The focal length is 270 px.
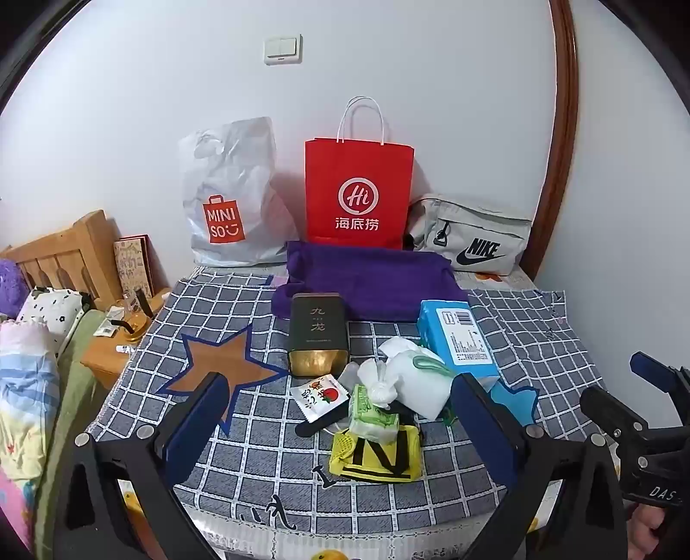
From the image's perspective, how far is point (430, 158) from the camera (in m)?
0.59

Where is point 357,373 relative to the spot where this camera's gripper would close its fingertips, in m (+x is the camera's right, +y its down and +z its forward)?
(0.022, 0.062, 0.206)

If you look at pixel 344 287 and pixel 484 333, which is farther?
pixel 344 287

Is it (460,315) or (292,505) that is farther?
(460,315)

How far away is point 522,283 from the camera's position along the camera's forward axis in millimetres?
608

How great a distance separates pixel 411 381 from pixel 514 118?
0.75 m

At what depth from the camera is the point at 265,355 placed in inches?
15.21

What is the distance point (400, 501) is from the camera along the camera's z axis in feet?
0.74

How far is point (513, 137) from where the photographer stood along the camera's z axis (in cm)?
52.3

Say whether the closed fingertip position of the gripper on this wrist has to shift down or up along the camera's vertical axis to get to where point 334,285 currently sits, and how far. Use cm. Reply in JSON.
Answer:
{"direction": "up", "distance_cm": 6.3}

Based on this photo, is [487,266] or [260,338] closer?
[260,338]

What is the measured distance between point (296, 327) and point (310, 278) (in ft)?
0.68

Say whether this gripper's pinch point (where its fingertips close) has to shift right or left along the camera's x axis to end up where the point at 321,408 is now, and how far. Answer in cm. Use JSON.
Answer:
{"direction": "left", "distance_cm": 2.4}

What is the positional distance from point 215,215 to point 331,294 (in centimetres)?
29.0

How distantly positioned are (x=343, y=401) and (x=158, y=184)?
764mm

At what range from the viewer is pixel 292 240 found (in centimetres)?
59.2

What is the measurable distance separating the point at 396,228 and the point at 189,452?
0.58 metres

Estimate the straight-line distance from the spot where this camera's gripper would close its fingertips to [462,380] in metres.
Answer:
0.06

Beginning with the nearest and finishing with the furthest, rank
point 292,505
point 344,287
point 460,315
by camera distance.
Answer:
point 292,505
point 460,315
point 344,287

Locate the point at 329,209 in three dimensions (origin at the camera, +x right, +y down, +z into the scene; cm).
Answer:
(-2.5, -19.7, 55.7)

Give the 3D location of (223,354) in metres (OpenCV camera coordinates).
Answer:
(-0.182, 0.085, 0.377)

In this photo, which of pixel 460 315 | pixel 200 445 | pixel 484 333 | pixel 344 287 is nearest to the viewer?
pixel 200 445

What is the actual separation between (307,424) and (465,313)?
11.56 inches

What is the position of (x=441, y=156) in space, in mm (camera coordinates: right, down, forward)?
(261, -370, 580)

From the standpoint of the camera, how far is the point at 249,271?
0.56 m

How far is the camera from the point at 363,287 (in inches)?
20.88

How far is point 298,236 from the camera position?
612mm
